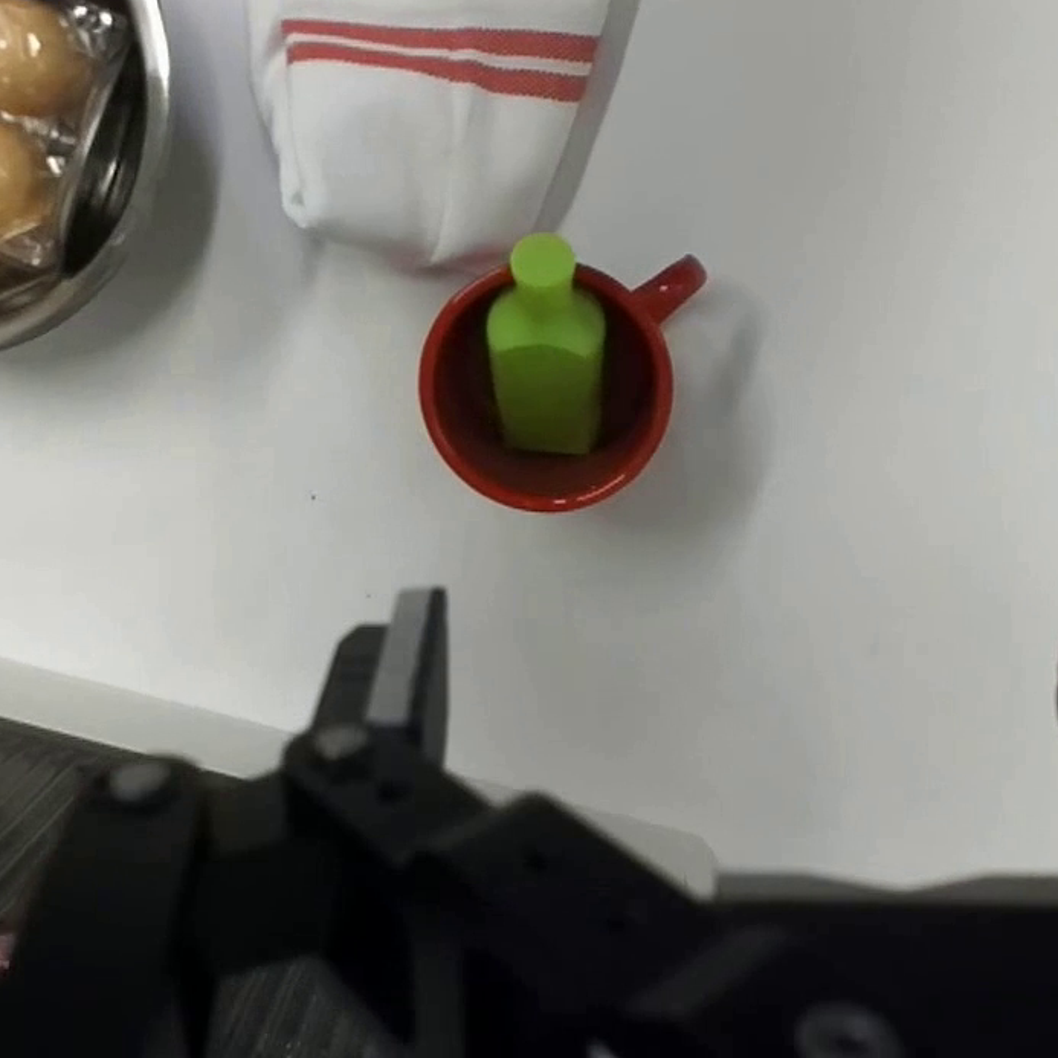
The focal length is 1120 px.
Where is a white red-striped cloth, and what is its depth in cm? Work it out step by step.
Position in the image: (431, 142)
Opposite edges: (260, 116), (602, 116)
Span in pixels = 602 - 260 = 342 px
True span ≈ 13.3 cm
Depth = focal length × true span / span in pixels = 1120 × 13.3 / 342 = 43.6 cm
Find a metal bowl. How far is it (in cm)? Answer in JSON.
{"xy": [148, 188], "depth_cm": 41.4}
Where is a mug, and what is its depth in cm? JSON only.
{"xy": [538, 484], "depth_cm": 42.7}
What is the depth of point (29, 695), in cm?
52.7
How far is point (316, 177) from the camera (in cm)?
40.3
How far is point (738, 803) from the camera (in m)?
0.52
